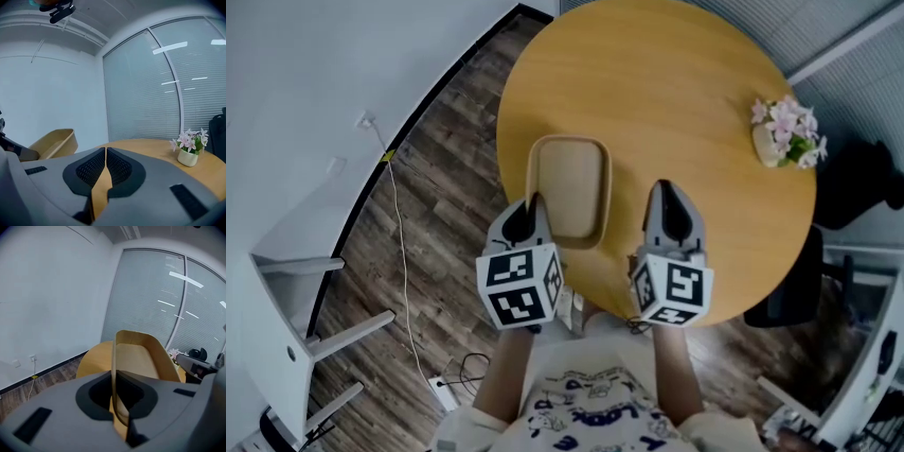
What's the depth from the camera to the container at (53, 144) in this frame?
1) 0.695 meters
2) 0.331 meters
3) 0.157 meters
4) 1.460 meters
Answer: 3
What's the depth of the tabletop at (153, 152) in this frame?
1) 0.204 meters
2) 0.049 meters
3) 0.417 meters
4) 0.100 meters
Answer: 3
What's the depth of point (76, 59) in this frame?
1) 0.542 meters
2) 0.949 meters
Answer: 2
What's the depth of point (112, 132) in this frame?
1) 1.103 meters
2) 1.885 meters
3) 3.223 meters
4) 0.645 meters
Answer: 1
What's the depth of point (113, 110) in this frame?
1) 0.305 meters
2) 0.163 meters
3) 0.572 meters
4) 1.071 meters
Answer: 4
